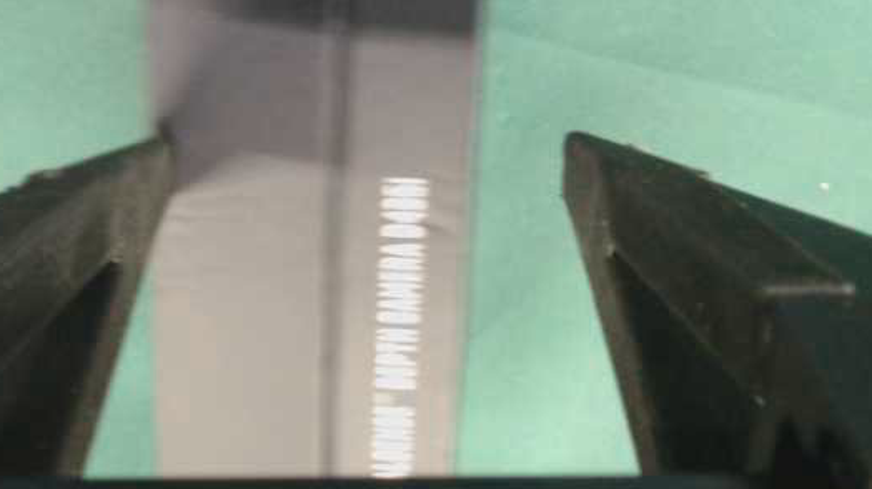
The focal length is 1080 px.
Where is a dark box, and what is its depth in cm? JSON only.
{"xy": [317, 120], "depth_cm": 16.9}
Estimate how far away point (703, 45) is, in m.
0.247
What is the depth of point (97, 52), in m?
0.266
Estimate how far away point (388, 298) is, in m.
0.177
